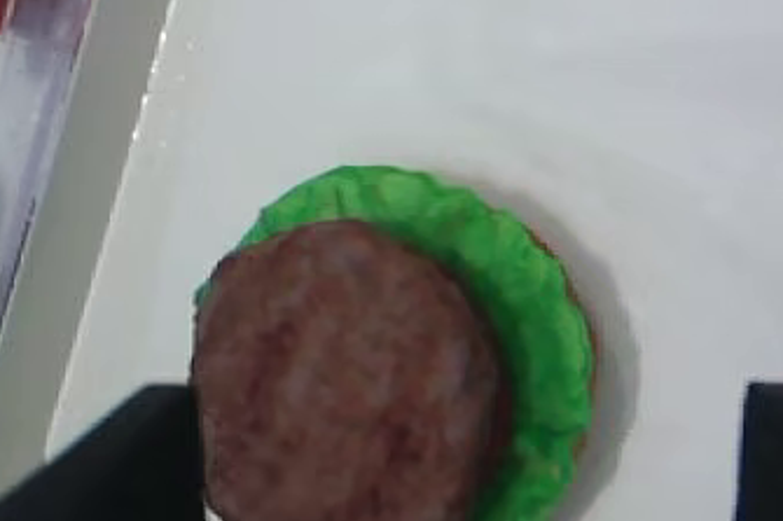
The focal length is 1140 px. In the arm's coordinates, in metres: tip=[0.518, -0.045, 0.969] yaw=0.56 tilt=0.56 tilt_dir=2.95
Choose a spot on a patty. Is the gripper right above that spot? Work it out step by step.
Patty: at (347, 398)
Going straight down, the gripper lands at: (761, 319)
Gap right in the picture ≈ -0.093 m
Gap up in the picture ≈ -0.020 m
Picture right, in the arm's axes = (cos(yaw), sin(yaw)) = (cos(0.56), sin(0.56)) = (0.847, 0.531)
Picture up, in the arm's axes = (-sin(yaw), cos(yaw)) = (-0.531, 0.847)
Move = gap right × picture right + gap up × picture up = -0.093 × (0.847, 0.531) + (-0.020) × (-0.531, 0.847) = (-0.068, -0.066) m
Goal = tip + move = (0.518, -0.045) + (-0.068, -0.066) = (0.450, -0.111) m
Length of the move = √((-0.068)² + (-0.066)²) = 0.095 m
Lined up (within 0.02 m)? 0.095 ≥ 0.02, so no
